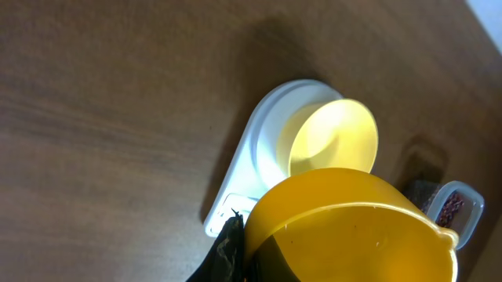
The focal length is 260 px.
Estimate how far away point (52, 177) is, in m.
0.235
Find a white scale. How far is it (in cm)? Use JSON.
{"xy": [255, 175], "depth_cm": 30.1}
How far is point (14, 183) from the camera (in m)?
0.223
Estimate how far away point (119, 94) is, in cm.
24.2
